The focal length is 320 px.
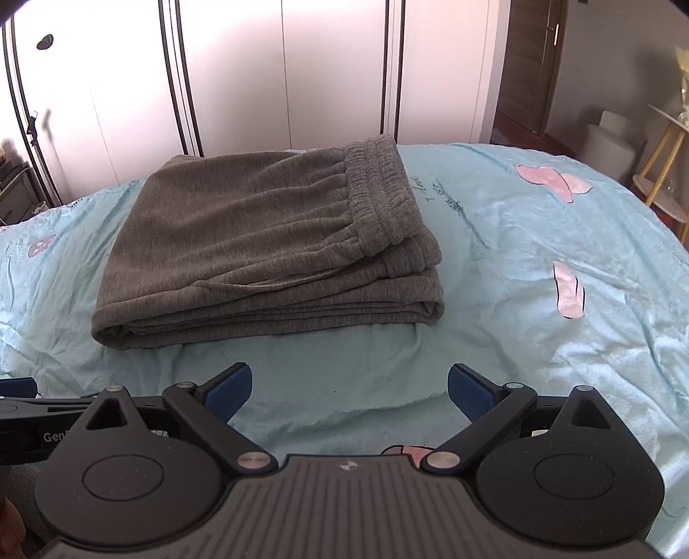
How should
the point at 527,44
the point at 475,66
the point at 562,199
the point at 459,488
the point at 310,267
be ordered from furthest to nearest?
the point at 527,44 → the point at 475,66 → the point at 562,199 → the point at 310,267 → the point at 459,488

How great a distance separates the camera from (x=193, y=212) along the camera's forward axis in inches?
12.22

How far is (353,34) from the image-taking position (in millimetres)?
884

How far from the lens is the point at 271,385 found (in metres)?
0.234

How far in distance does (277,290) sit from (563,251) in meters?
0.334

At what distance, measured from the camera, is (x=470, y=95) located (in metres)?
1.110

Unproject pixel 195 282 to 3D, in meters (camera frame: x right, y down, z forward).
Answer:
(-0.122, -0.009, 0.231)

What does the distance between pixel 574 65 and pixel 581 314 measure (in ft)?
7.851

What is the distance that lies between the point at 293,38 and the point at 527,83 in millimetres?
2167

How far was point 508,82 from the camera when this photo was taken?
85.08 inches

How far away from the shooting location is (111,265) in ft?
0.880

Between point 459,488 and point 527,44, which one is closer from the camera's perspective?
point 459,488

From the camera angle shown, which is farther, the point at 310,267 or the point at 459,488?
the point at 310,267

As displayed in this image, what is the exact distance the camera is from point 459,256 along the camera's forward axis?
1.064 ft

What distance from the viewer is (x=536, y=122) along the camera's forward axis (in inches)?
79.60

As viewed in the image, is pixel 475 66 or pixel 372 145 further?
pixel 475 66

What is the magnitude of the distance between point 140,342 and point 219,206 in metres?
0.162

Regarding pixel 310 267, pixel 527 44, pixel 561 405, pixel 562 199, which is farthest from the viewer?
pixel 527 44

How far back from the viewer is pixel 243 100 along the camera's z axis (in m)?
1.006

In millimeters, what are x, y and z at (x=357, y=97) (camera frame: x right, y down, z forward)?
(23, -760, 1080)

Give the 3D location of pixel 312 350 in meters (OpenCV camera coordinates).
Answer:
(-0.032, 0.047, 0.258)

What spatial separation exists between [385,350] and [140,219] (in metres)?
0.293

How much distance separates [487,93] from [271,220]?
4.323 feet
